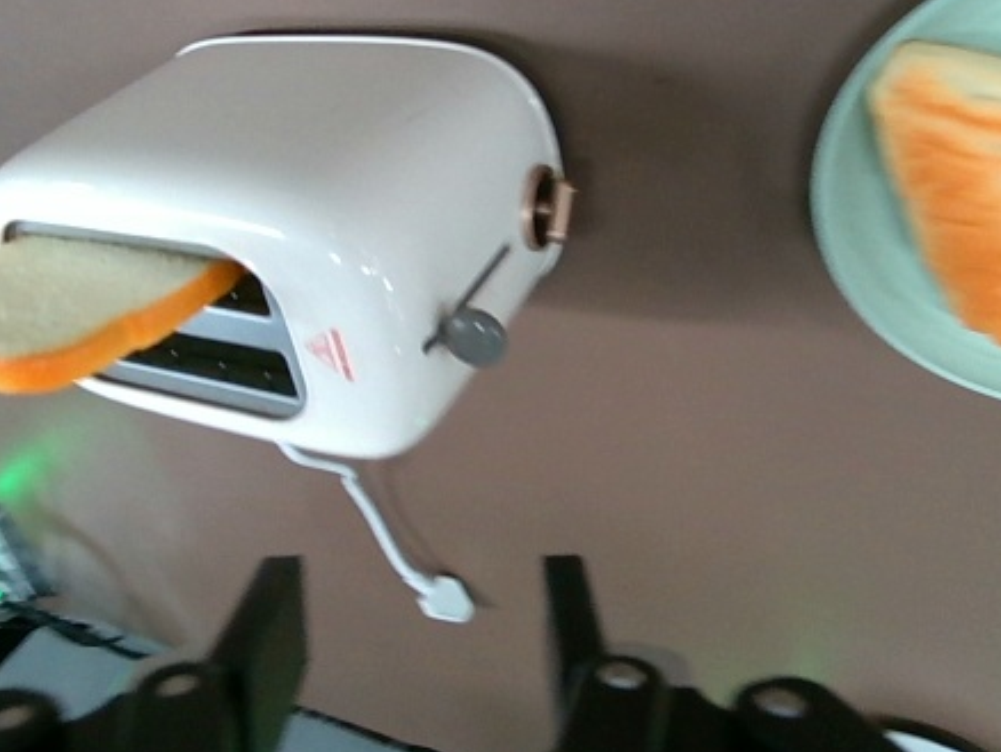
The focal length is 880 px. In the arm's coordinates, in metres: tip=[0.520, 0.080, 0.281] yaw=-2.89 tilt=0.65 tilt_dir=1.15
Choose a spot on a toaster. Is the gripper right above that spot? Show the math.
Toaster: at (362, 204)
Where the gripper would land: (751, 38)
Error right in the image ~ -0.103 m
Error up in the image ~ -0.027 m
Image right, in the arm's axes = (cos(yaw), sin(yaw)) = (cos(-2.89), sin(-2.89)) = (-0.969, -0.249)
Image up, in the arm's axes = (-sin(yaw), cos(yaw)) = (0.249, -0.969)
Move = error right * image right + error up * image up = -0.103 * (-0.969, -0.249) + (-0.027) * (0.249, -0.969) = (0.093, 0.052) m
Target = tip + move = (0.520, 0.080) + (0.093, 0.052) = (0.613, 0.132) m
Length of the move = sqrt(0.093**2 + 0.052**2) = 0.107 m
Lined up (within 0.02 m)? 0.107 >= 0.02, so no
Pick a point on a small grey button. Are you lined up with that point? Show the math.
Small grey button: at (474, 332)
Where the gripper would land: (751, 38)
Error right in the image ~ -0.061 m
Error up in the image ~ -0.071 m
Image right, in the arm's axes = (cos(yaw), sin(yaw)) = (cos(-2.89), sin(-2.89)) = (-0.969, -0.249)
Image up, in the arm's axes = (-sin(yaw), cos(yaw)) = (0.249, -0.969)
Move = error right * image right + error up * image up = -0.061 * (-0.969, -0.249) + (-0.071) * (0.249, -0.969) = (0.041, 0.084) m
Target = tip + move = (0.520, 0.080) + (0.041, 0.084) = (0.561, 0.164) m
Length of the move = sqrt(0.041**2 + 0.084**2) = 0.093 m
Lined up (within 0.02 m)? 0.093 >= 0.02, so no
